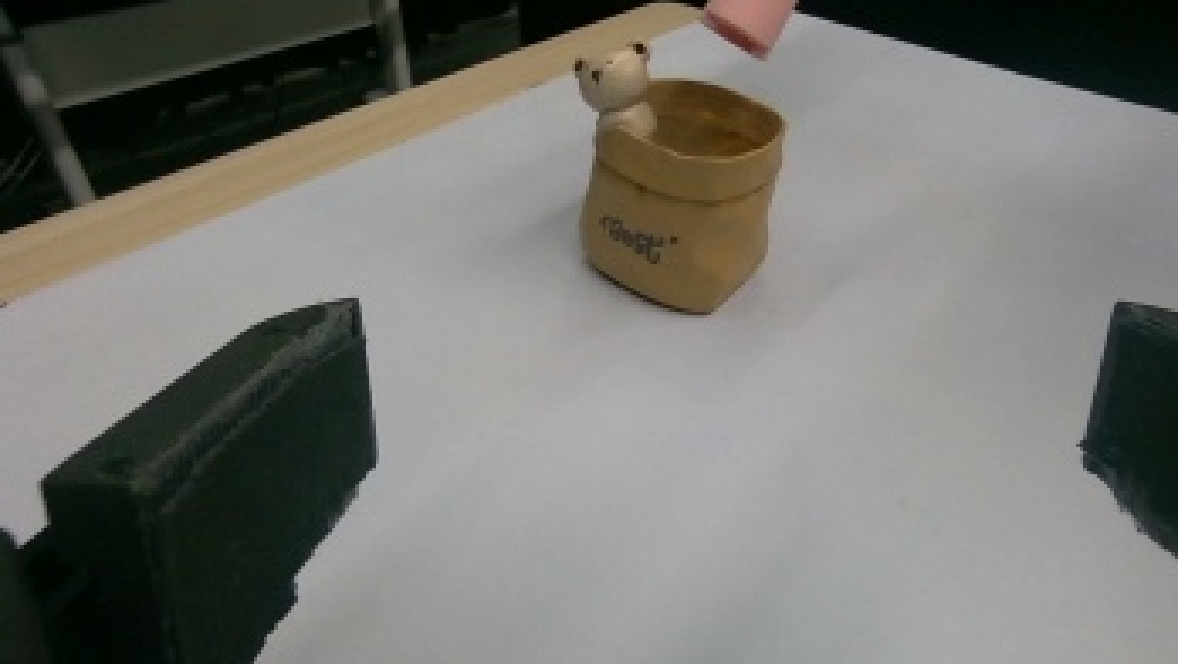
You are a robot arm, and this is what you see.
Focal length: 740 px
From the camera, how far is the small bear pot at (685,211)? 0.290 m
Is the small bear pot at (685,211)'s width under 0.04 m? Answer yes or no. no
